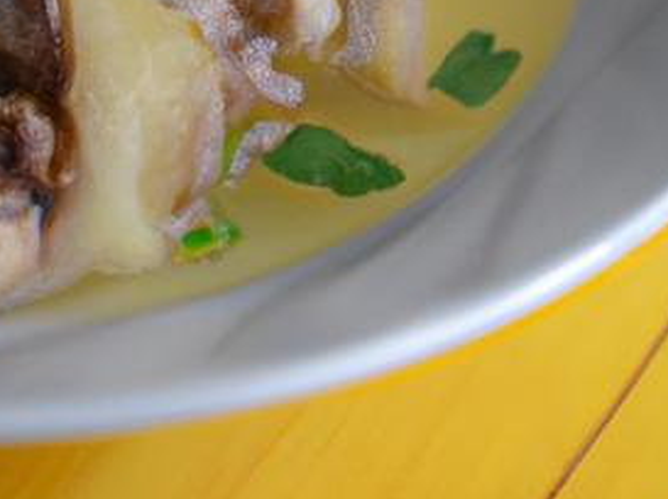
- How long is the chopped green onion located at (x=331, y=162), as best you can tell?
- around 1.8 cm
